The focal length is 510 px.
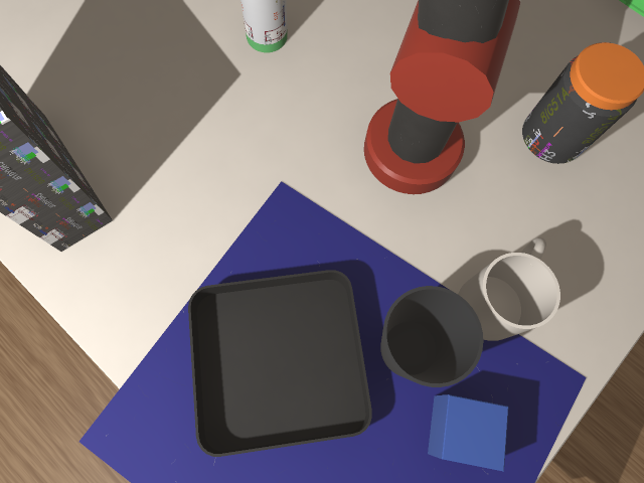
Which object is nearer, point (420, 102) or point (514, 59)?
point (420, 102)

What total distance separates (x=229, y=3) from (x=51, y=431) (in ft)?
3.11

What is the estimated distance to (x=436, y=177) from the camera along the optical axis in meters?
0.55

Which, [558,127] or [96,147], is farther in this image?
[96,147]

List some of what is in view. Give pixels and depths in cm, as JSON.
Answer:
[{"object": "cup", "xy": [432, 337], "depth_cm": 52.7}, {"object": "tray", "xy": [277, 363], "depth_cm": 51.5}, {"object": "jar", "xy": [584, 102], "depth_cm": 49.7}, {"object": "mug", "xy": [513, 293], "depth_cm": 54.5}]

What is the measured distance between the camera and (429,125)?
1.579ft

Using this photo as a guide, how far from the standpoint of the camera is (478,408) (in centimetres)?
45.9

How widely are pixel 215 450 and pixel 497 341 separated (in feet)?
0.99

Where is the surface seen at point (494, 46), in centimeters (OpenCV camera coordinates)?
(12.9, -14.6, 38.4)

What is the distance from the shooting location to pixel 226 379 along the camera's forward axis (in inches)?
20.00

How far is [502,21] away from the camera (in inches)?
15.11

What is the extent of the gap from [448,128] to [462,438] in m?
0.28

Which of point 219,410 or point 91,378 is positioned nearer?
point 219,410

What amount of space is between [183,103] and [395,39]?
276mm

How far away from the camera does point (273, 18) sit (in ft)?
1.91

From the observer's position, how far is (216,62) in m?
0.63

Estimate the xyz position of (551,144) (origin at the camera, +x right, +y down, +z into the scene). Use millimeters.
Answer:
(253, -107, 564)

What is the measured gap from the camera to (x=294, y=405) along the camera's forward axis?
50.3 centimetres
